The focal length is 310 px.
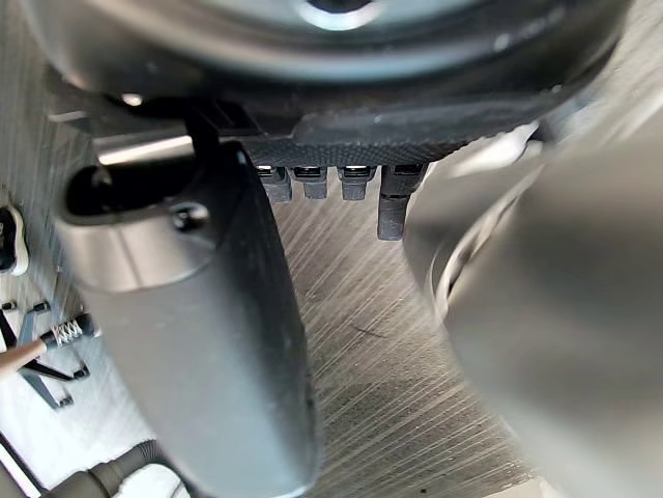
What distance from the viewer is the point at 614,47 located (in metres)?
0.056

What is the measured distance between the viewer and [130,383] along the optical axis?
0.166 ft

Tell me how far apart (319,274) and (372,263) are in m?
0.139

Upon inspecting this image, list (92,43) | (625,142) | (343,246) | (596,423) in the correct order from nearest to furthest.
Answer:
(92,43) < (596,423) < (625,142) < (343,246)

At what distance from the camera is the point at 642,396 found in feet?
0.226

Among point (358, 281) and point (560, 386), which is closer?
point (560, 386)

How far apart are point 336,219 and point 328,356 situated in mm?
365

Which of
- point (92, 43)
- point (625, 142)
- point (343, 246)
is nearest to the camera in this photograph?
point (92, 43)

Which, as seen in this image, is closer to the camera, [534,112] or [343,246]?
[534,112]

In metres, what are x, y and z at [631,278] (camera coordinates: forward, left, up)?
(0.086, -0.081, -0.007)

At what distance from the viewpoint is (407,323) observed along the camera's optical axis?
0.712 metres

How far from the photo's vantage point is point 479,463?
73.7cm

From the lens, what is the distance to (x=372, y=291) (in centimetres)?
72.1

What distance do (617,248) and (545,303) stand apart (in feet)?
0.086

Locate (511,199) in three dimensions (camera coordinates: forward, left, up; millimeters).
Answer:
(139, -78, 24)

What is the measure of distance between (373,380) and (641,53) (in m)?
0.787

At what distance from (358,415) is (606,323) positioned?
85.7 centimetres

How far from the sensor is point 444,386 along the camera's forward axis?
720mm

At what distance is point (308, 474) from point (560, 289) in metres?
0.090

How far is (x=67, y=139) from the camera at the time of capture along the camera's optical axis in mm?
935

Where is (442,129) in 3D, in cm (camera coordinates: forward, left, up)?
(6.2, -2.1, 2.5)

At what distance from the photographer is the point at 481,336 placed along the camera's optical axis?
4.43 inches

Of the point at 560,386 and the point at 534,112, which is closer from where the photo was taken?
the point at 534,112
